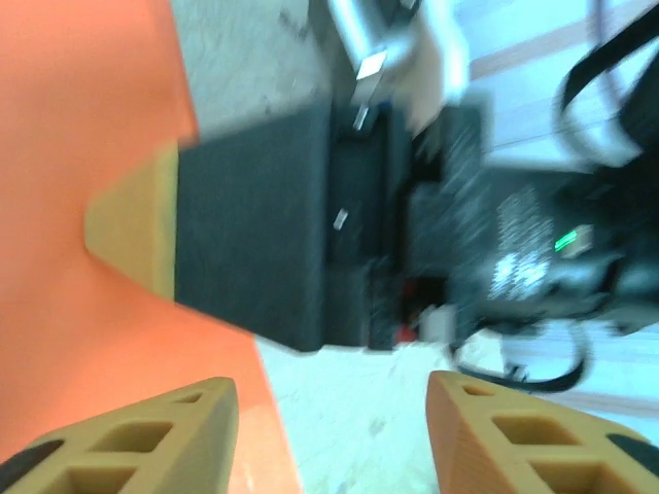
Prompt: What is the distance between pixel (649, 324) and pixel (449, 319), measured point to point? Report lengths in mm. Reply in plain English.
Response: The real-world distance between pixel (649, 324) and pixel (449, 319) is approximately 88mm.

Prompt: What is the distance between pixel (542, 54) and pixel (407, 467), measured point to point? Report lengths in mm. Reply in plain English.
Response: The real-world distance between pixel (542, 54) and pixel (407, 467) is approximately 534mm.

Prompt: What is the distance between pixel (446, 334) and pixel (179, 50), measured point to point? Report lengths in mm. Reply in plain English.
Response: The real-world distance between pixel (446, 334) and pixel (179, 50) is approximately 200mm.

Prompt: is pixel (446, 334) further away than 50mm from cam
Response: yes

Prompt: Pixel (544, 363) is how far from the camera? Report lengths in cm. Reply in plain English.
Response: Along the camera's viewing axis, pixel (544, 363) is 63.3cm out.

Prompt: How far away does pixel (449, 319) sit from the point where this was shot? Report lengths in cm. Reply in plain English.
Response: Seen from the camera, pixel (449, 319) lies at a depth of 9.6cm.

